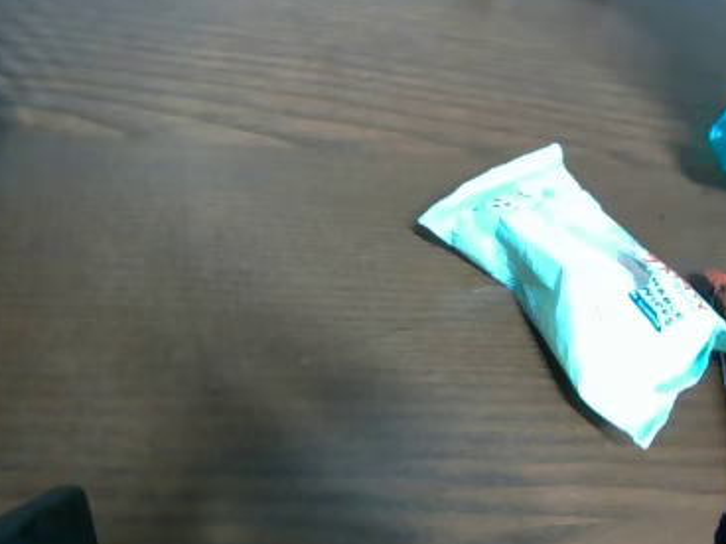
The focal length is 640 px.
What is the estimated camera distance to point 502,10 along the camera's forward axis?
40.6 cm

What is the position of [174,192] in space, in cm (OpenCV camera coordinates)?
(-7.7, -3.3, 27.0)

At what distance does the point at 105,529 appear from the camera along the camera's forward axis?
187mm

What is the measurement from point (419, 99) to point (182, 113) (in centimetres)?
11.8

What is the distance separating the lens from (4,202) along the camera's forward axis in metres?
0.25

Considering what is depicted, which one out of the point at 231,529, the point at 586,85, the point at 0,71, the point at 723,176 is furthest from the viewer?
the point at 586,85

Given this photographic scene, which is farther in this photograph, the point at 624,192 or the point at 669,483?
the point at 624,192

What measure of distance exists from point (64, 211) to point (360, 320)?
12.2 centimetres

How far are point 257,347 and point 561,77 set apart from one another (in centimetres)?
25.0

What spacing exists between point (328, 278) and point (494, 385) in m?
0.08

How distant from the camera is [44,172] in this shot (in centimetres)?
26.6

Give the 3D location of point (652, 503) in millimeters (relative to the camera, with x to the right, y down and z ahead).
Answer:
(102, 82, 217)

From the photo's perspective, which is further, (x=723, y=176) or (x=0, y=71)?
(x=723, y=176)

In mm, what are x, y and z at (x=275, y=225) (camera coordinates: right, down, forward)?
(-36, -19, 268)

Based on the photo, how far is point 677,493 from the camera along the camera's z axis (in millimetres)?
221

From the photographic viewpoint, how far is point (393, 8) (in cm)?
38.6

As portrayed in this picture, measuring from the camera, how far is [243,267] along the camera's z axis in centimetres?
25.2

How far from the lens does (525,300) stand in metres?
0.26

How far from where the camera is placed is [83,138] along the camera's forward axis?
281 mm

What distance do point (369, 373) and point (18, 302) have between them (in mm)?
125

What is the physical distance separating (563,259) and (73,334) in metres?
0.18

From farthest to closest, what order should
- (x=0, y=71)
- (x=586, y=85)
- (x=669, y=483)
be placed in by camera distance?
(x=586, y=85)
(x=0, y=71)
(x=669, y=483)
